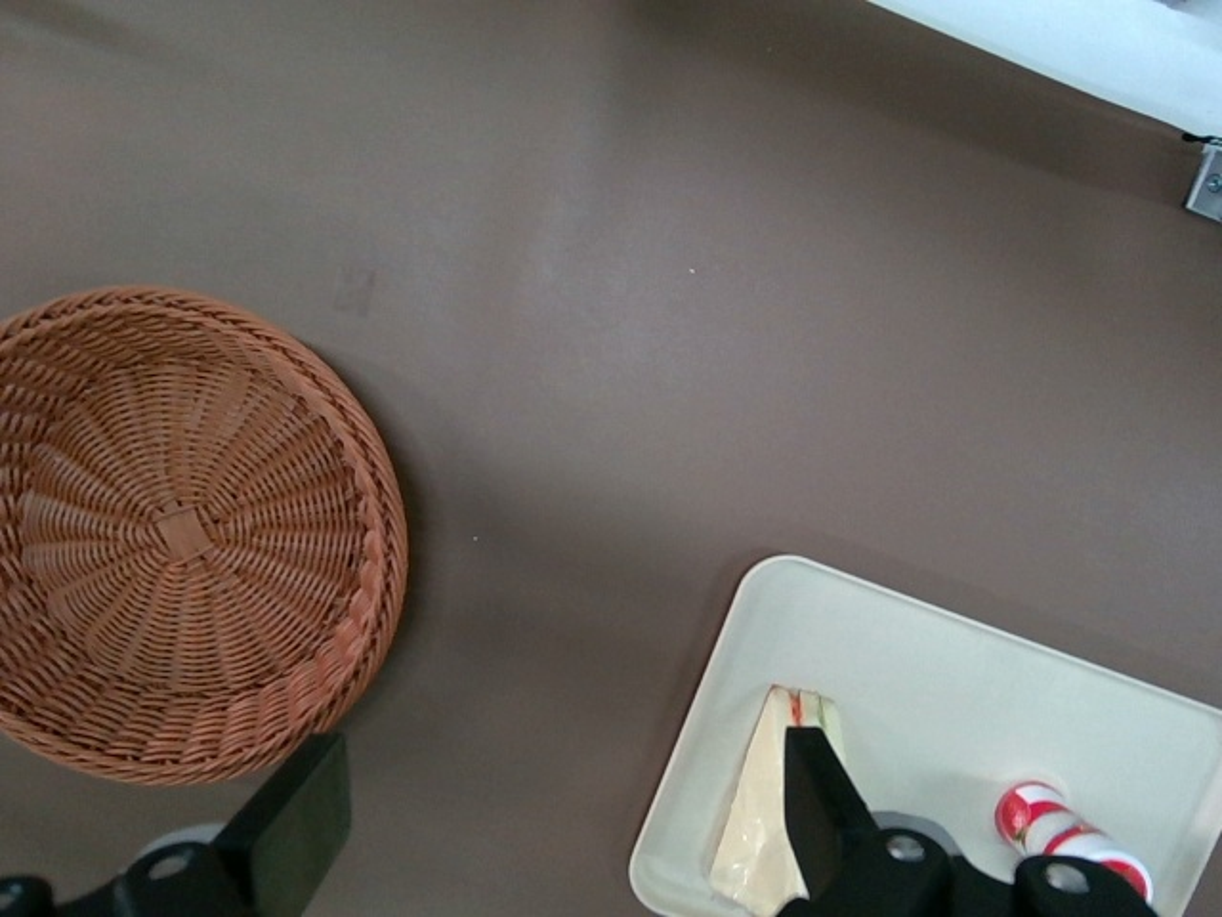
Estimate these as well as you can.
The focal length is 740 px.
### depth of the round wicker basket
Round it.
Maybe 0.47 m.

